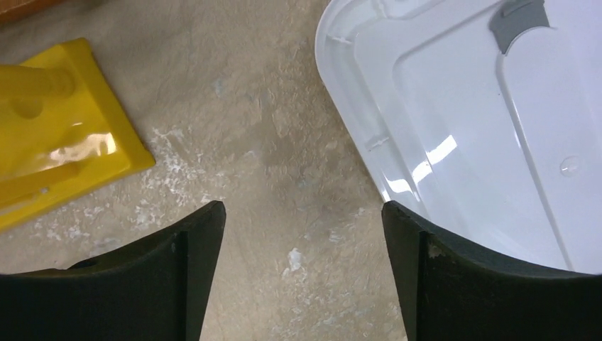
**Question:** Distance of the white lid located at 483,106 from the lens in millimeters? Leave out the unit.
**Answer:** 175

**Question:** How much distance separates the camera from the surface at 370,89 in millimeters? Leave out the unit.
**Answer:** 167

**Question:** which one closer to camera, the surface at 145,127 or the surface at 343,18?
**Answer:** surface at 343,18

**Question:** depth from camera for the surface at 278,193
Measure in millimeters. Leave out the unit.
**Answer:** 191

**Question:** Camera-to-surface at 195,256 range in millimeters? Leave out the unit.
**Answer:** 111

